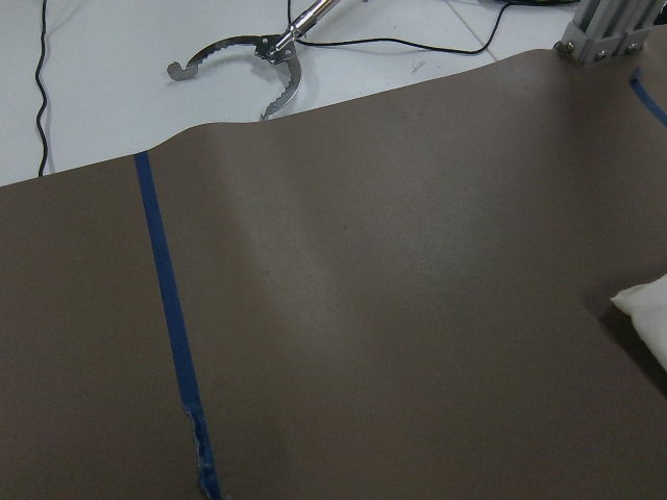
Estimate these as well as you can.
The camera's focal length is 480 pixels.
How far from the camera would you say the spot at pixel column 617, row 311 is? 29.5 cm
the camera and the spot at pixel column 155, row 168 less than 20 cm apart? no
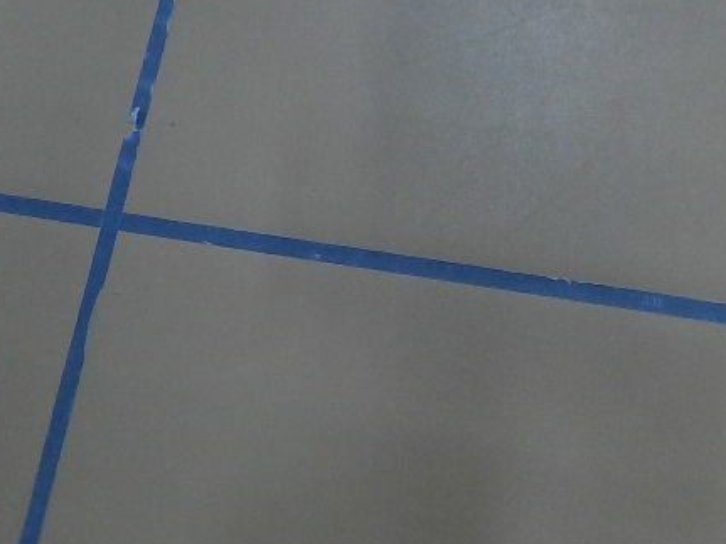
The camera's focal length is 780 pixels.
How far from the camera would you say the spot at pixel column 672, row 457 is? 36.2 cm
the camera and the spot at pixel column 573, row 29 less than 100 cm apart? yes
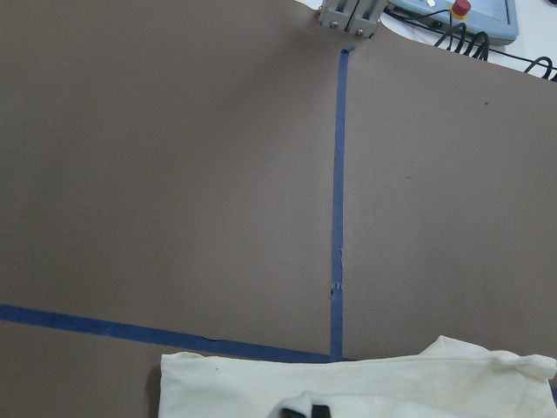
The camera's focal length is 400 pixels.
How far from the camera would you say the spot at pixel column 269, row 185 is? 36.5 cm
the camera and the spot at pixel column 351, row 306 less than 20 cm apart? no
